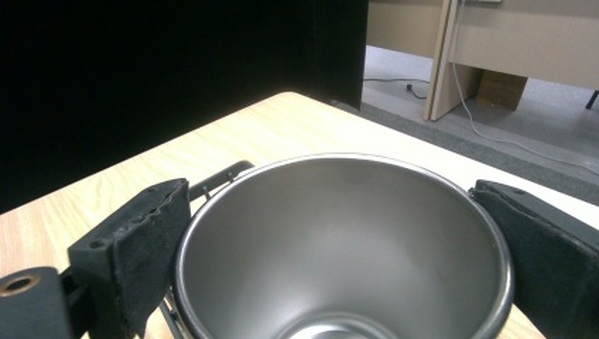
How far away from the viewer does the point at (276, 52) sit? 42.6 inches
What's farther from the viewpoint: the grey metal bowl located at (346, 240) or the point at (99, 60)? the point at (99, 60)
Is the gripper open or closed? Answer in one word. Open
distance camera the point at (238, 106) 41.6 inches
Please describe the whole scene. A shiny metal bowl sits in front of the camera, with black gripper fingers on either side of it. Below it is a light wood tabletop, with a black area behind it on the left. In the background on the right there is a grey floor with cables and some light-coloured furniture.
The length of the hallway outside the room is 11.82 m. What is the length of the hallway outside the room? The hallway outside the room is 11.82 m long.
Which is further into the scene, the point at (21, 219) or the point at (41, 141)? the point at (41, 141)
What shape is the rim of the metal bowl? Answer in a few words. Round, like a circle.
